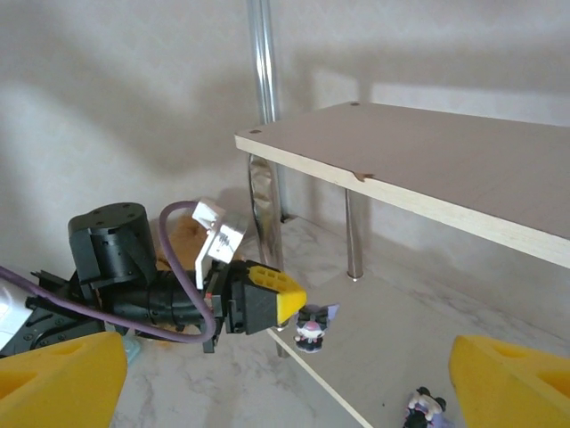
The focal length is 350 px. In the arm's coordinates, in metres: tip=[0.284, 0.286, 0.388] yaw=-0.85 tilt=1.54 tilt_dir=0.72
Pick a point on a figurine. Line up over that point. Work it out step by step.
Figurine: at (312, 330)
Going straight down, the gripper lands at: (293, 412)
Offset right in the picture: about 0.011 m
Offset up in the picture: about 0.202 m
Picture right, in the arm's axes = (cos(yaw), sin(yaw)) = (cos(-0.85), sin(-0.85)) = (0.660, -0.751)
Picture up, in the arm's axes = (-sin(yaw), cos(yaw)) = (0.751, 0.660)
Move = offset right * picture right + offset up * picture up = 0.011 * (0.660, -0.751) + 0.202 * (0.751, 0.660) = (0.159, 0.125) m
Goal = tip + move = (0.284, 0.286) + (0.159, 0.125) = (0.443, 0.411) m
Length of the move = sqrt(0.159^2 + 0.125^2) = 0.202 m
Lined up before the move (within 0.02 m)? 0.202 >= 0.02, so no
